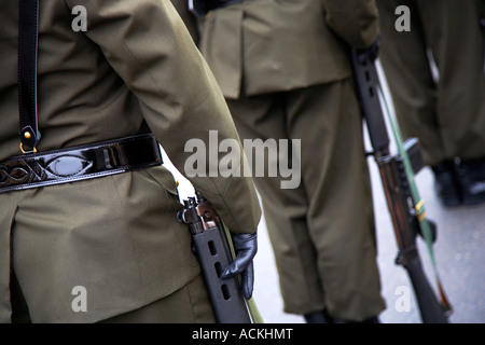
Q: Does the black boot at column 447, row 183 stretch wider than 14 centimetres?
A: No.
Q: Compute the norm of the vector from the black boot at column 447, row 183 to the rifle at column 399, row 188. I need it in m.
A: 1.125 metres.
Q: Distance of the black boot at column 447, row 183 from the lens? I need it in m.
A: 4.135 metres.
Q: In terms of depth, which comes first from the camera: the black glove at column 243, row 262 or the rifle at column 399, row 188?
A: The black glove.
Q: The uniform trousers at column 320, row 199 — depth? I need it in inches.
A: 122.4 inches.
